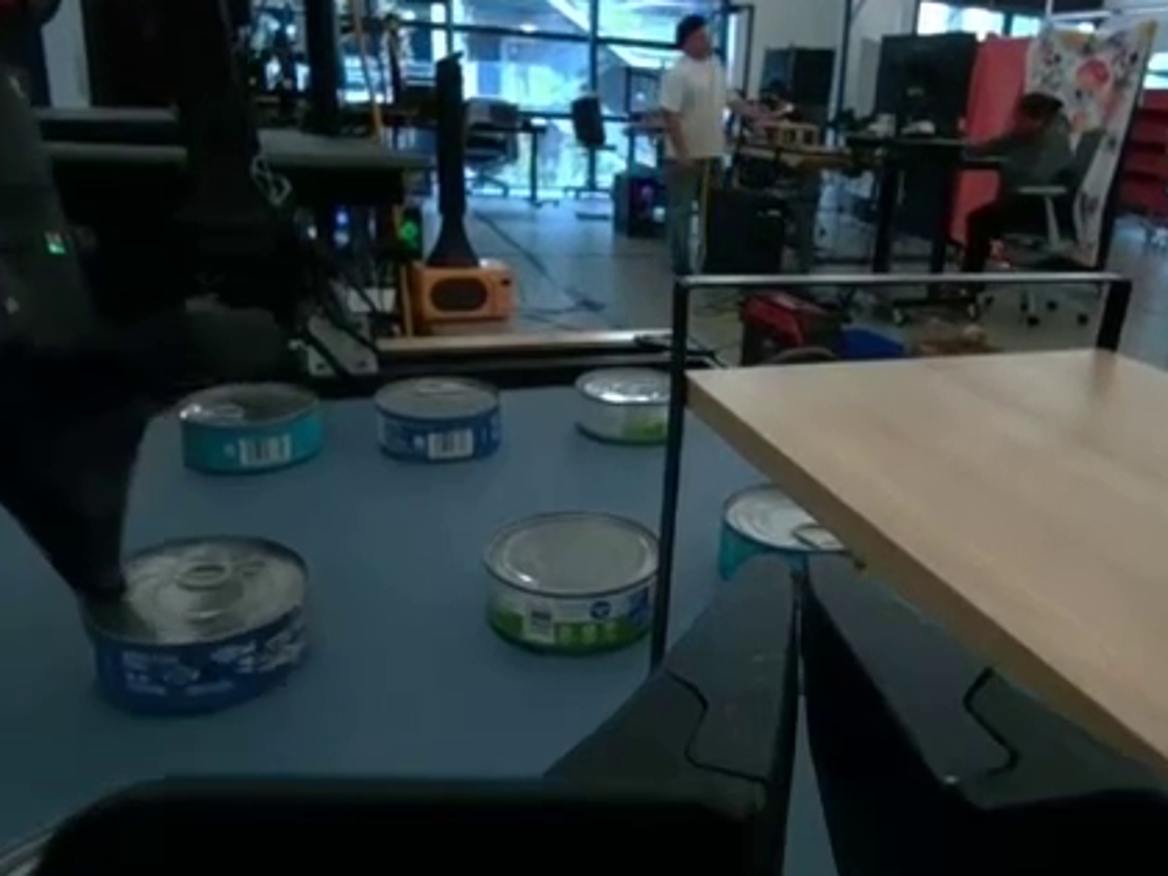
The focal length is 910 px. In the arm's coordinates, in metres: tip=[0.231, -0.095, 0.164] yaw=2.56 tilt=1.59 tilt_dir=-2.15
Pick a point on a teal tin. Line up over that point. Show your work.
Teal tin: pixel (768, 526)
Where the gripper would land: (769, 832)
Gap right in the picture ~ 0.029 m
Gap up in the picture ~ 0.334 m
Picture right, in the arm's axes = (cos(yaw), sin(yaw)) = (cos(2.56), sin(2.56)) = (-0.836, 0.549)
Picture up, in the arm's axes = (-sin(yaw), cos(yaw)) = (-0.549, -0.836)
Move = gap right * picture right + gap up * picture up = 0.029 * (-0.836, 0.549) + 0.334 * (-0.549, -0.836) = (-0.208, -0.263) m
New position = tip + move = (0.231, -0.095) + (-0.208, -0.263) = (0.023, -0.358) m
Distance to move = sqrt((-0.208)**2 + (-0.263)**2) = 0.335 m
Lined up already (within 0.02 m)? 0.335 >= 0.02, so no
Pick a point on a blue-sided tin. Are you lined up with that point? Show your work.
Blue-sided tin: pixel (201, 638)
Where the gripper would land: (769, 832)
Gap right in the picture ~ -0.198 m
Gap up in the picture ~ 0.206 m
Picture right, in the arm's axes = (cos(yaw), sin(yaw)) = (cos(2.56), sin(2.56)) = (-0.836, 0.549)
Picture up, in the arm's axes = (-sin(yaw), cos(yaw)) = (-0.549, -0.836)
Move = gap right * picture right + gap up * picture up = -0.198 * (-0.836, 0.549) + 0.206 * (-0.549, -0.836) = (0.052, -0.281) m
New position = tip + move = (0.231, -0.095) + (0.052, -0.281) = (0.283, -0.376) m
Distance to move = sqrt(0.052**2 + (-0.281)**2) = 0.286 m
Lined up (within 0.02 m)? 0.286 >= 0.02, so no
